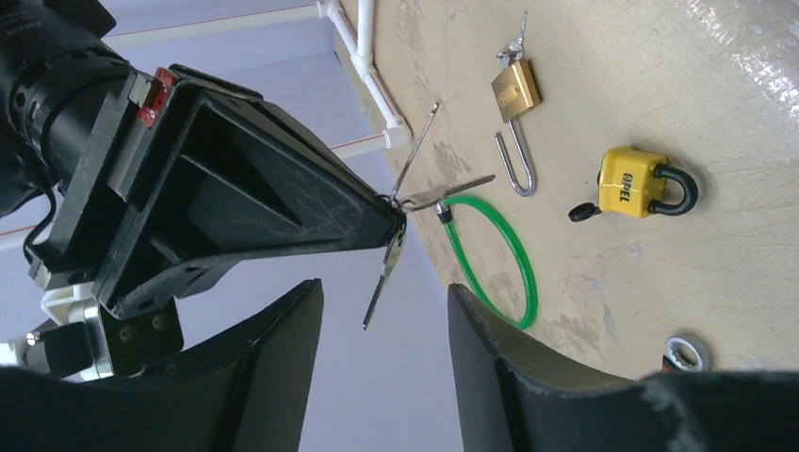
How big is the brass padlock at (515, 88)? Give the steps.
Physical size ~ 4.5 cm
Opposite edges: (508, 67), (523, 111)
Size in pixels = sqrt((523 - 508)**2 + (111 - 67)**2) = 46 px
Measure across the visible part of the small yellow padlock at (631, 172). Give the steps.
Physical size ~ 5.0 cm
Opposite edges: (630, 147), (634, 216)
Size in pixels = sqrt((634 - 630)**2 + (216 - 147)**2) = 69 px
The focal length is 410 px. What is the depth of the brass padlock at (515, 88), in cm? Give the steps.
Distance = focal length * physical size / size in pixels = 410 * 4.5 / 46 = 40.1 cm
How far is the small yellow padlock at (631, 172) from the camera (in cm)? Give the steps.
Distance = focal length * physical size / size in pixels = 410 * 5.0 / 69 = 29.7 cm
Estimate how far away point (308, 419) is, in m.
0.75
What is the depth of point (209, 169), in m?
0.14
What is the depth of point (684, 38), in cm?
24.6
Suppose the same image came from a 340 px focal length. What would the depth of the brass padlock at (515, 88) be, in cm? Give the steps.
Distance = focal length * physical size / size in pixels = 340 * 4.5 / 46 = 33.3 cm
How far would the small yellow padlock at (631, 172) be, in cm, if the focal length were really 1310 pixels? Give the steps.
Distance = focal length * physical size / size in pixels = 1310 * 5.0 / 69 = 94.9 cm
